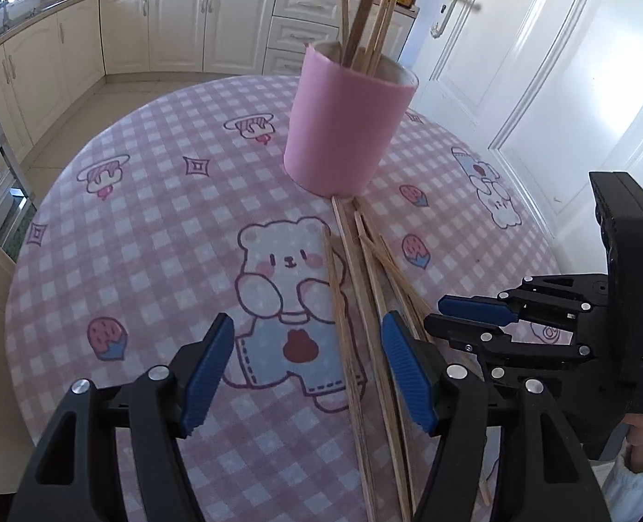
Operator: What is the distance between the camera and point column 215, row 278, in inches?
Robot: 6.7 inches
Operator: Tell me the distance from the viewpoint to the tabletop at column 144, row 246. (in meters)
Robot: 0.166 meters
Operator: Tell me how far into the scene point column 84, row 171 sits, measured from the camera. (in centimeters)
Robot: 17.9 centimeters
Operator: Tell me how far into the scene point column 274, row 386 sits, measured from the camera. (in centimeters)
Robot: 14.7 centimeters
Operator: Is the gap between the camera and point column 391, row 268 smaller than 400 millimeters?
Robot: yes
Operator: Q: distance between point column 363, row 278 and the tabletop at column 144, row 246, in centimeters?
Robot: 15.3 centimeters
